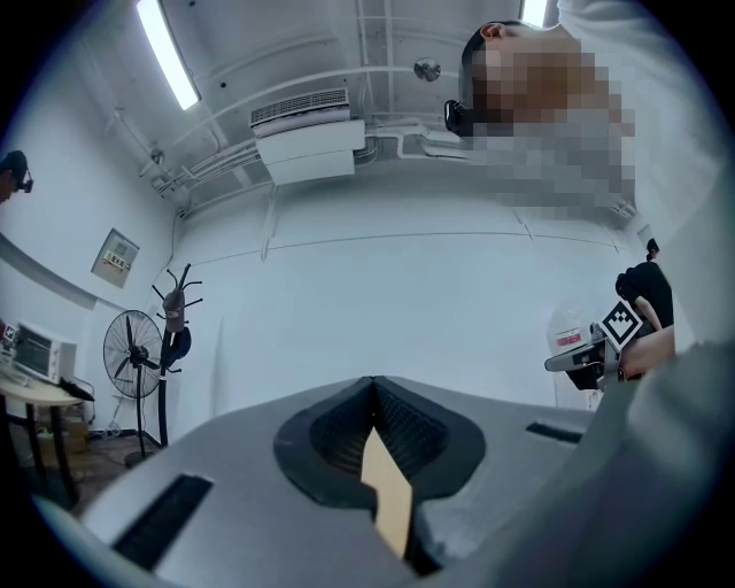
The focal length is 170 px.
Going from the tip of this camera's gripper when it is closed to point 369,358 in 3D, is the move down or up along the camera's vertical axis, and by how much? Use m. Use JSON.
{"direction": "down", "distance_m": 0.371}

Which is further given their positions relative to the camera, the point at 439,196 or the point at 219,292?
the point at 439,196

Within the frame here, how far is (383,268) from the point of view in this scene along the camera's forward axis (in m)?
1.309

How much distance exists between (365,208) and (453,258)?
3.090 feet

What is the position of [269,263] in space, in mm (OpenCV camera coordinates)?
(-884, -253, 1403)

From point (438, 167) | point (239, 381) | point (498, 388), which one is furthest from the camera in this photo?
point (438, 167)

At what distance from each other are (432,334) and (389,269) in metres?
0.566

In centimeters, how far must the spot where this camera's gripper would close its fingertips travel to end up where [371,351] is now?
101.5

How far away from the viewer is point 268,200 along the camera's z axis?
178.3 cm

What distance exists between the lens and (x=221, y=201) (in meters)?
1.798

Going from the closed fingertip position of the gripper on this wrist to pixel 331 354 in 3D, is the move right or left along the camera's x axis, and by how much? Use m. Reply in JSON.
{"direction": "left", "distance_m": 0.254}

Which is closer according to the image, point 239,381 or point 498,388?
point 498,388

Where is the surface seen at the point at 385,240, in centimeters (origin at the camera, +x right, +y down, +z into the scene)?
(13.5, -43.2, 141.5)

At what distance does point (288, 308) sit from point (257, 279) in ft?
1.454

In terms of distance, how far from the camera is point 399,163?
6.110 feet

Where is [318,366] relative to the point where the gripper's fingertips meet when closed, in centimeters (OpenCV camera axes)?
(-33.5, 43.4, 94.0)

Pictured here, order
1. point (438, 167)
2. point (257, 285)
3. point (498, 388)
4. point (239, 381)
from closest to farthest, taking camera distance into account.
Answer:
point (498, 388) < point (239, 381) < point (257, 285) < point (438, 167)

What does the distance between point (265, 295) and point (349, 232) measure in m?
0.886

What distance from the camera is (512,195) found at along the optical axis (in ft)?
5.379

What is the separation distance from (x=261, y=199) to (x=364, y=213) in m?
1.386

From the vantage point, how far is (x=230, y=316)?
4.025 feet

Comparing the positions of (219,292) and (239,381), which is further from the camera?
(219,292)

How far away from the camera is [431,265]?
1293 millimetres

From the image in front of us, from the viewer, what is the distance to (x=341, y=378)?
1.015m

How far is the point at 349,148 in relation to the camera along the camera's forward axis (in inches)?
51.77

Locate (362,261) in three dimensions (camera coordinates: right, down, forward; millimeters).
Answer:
(-54, -242, 1346)

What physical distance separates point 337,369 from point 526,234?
2.167 meters
